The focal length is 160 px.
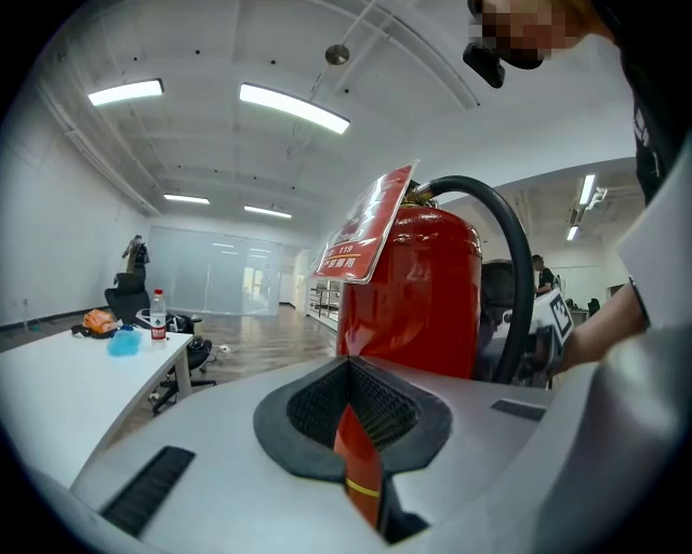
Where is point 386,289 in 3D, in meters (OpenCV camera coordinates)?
(0.026, 0.009, 0.104)

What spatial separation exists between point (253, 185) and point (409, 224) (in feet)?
17.417

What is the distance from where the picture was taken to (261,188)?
402.4 cm

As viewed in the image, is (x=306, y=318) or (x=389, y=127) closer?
(x=389, y=127)

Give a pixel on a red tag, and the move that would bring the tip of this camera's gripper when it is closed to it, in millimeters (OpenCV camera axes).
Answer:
(363, 226), offset (4, -89, 2)

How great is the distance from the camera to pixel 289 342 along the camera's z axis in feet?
9.222

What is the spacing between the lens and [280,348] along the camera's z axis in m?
2.440

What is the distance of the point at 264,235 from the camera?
4.974 m

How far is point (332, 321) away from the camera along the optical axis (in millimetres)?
4270

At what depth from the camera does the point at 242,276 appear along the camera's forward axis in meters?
4.551

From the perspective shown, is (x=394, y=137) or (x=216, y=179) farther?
(x=216, y=179)

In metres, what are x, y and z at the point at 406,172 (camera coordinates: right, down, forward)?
(0.052, -0.092, 0.126)

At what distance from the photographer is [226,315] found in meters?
4.093

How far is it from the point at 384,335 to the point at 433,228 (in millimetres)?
79

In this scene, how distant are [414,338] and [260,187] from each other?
531.2cm

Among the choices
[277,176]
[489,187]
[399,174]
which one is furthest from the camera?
[277,176]

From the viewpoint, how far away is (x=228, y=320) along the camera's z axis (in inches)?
141.41

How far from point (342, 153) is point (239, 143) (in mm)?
2209
